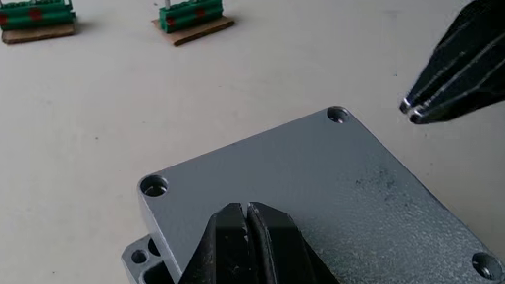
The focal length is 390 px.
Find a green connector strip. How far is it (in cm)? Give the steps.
Position in the image: (190, 14)
Opposite edges: (188, 1), (195, 24)
Apparent span = sqrt((195 - 188)^2 + (24 - 1)^2) = 24 px
Actual span ≈ 1.5 cm
Distance from the camera = focal length * actual span / apparent span = 390 * 1.5 / 24 = 24.4 cm
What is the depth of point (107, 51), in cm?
24.4
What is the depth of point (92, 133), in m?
0.202
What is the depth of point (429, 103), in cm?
13.3
